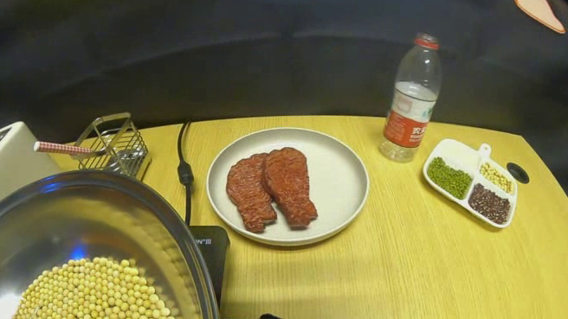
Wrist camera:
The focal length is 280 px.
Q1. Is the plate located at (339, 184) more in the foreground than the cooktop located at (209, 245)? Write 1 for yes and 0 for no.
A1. 0

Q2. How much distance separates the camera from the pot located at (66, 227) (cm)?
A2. About 16.6 centimetres.

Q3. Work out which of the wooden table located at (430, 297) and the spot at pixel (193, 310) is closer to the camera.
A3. The spot at pixel (193, 310) is closer to the camera.

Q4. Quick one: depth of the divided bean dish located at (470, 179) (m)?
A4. The camera is 0.357 metres from the divided bean dish located at (470, 179).

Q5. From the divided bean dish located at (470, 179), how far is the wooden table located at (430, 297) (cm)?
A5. Just about 22.3 centimetres.

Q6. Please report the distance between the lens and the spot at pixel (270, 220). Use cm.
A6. It's 30.8 centimetres away.

